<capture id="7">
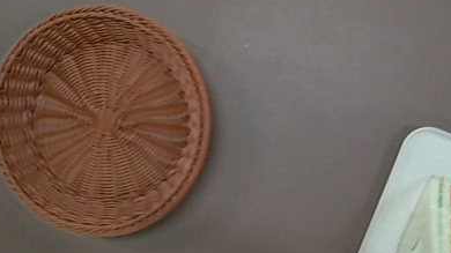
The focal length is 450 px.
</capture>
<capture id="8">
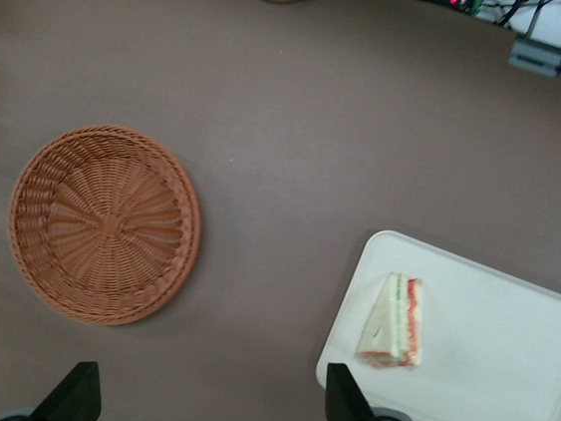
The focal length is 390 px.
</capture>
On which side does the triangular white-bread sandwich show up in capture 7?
right
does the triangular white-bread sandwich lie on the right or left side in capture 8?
right
